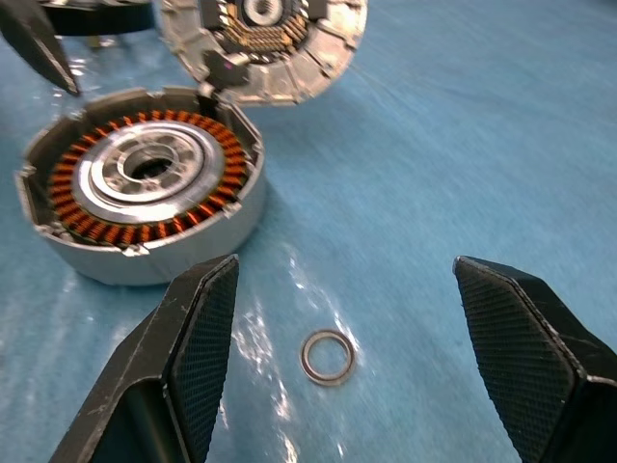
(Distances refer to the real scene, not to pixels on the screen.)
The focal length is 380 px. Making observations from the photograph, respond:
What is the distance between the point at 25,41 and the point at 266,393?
17.3 cm

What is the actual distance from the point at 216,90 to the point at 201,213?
6.6 centimetres

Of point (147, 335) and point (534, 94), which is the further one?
point (534, 94)

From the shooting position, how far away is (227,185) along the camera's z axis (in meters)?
0.153

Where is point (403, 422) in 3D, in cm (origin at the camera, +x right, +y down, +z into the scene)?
(3.4, 6.4, 12.8)

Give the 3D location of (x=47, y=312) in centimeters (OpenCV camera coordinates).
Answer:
(-9.8, 3.0, 14.4)

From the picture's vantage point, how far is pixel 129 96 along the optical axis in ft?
0.575

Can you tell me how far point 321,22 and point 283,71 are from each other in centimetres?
3.0

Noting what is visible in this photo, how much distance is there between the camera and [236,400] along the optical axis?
13.0 centimetres

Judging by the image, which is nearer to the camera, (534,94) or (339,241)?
(339,241)

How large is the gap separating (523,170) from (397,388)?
0.140m

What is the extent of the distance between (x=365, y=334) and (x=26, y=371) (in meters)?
0.121

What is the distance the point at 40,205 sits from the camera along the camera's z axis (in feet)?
0.461

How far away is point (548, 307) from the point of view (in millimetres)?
71

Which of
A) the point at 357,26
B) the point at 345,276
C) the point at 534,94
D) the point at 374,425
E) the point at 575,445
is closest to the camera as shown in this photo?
the point at 575,445

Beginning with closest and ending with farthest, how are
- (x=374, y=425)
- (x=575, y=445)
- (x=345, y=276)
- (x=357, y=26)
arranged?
1. (x=575, y=445)
2. (x=374, y=425)
3. (x=345, y=276)
4. (x=357, y=26)

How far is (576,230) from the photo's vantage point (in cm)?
18.0

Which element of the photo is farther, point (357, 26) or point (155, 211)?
point (357, 26)

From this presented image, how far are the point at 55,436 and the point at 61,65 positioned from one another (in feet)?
0.458

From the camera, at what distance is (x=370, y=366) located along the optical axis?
0.455ft

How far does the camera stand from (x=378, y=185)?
0.190 meters

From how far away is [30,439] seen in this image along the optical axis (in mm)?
119

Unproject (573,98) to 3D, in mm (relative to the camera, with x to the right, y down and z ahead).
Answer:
(179, -89, 249)
